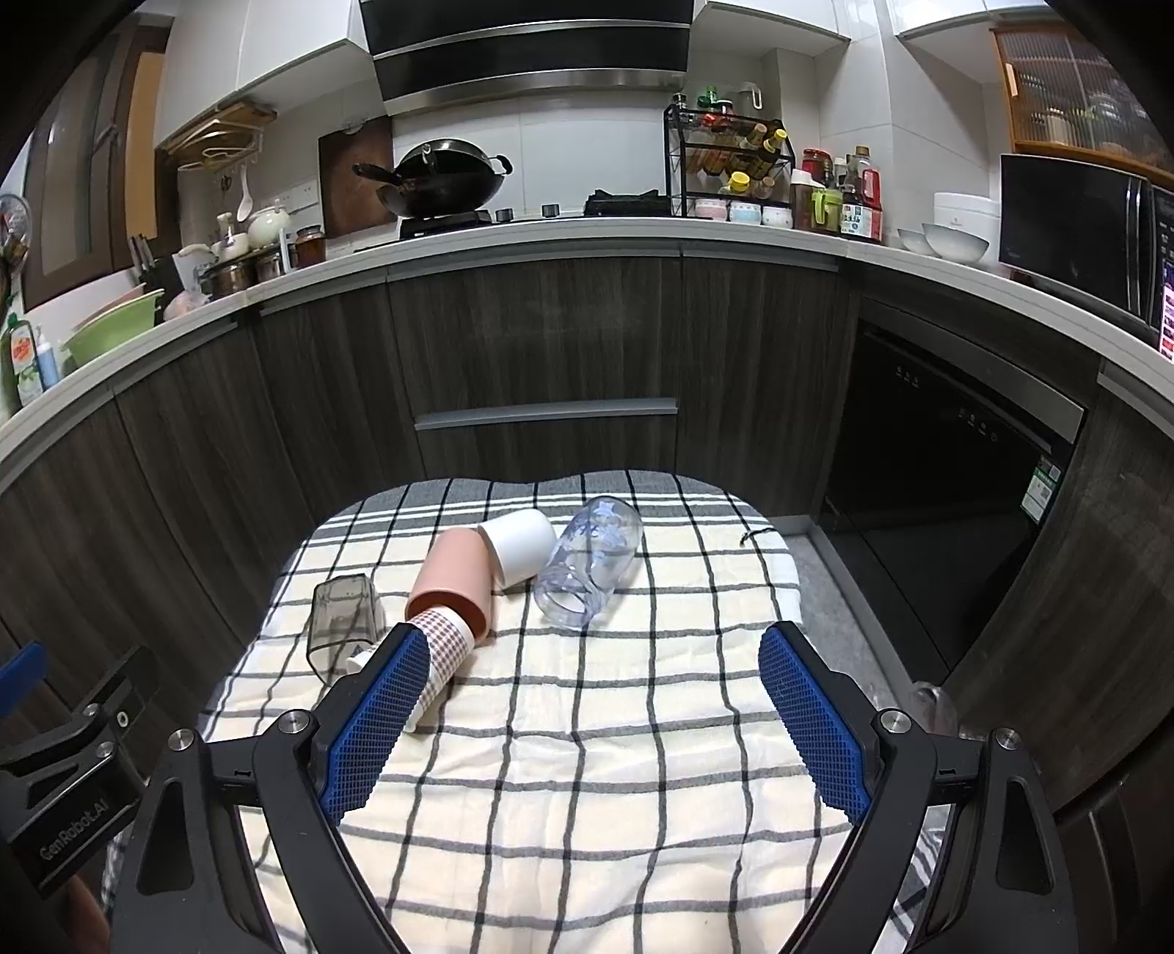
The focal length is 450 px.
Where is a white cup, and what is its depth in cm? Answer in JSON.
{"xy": [519, 541], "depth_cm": 41.5}
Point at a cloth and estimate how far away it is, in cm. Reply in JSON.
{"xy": [609, 787], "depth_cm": 27.0}
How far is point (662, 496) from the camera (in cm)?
56.3
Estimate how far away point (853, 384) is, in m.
0.868
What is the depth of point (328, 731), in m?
0.066
